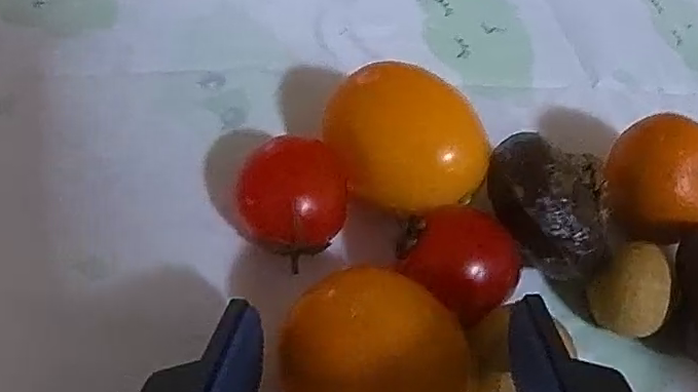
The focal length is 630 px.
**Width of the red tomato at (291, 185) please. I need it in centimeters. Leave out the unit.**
2.6

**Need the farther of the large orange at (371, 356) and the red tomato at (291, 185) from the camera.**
red tomato

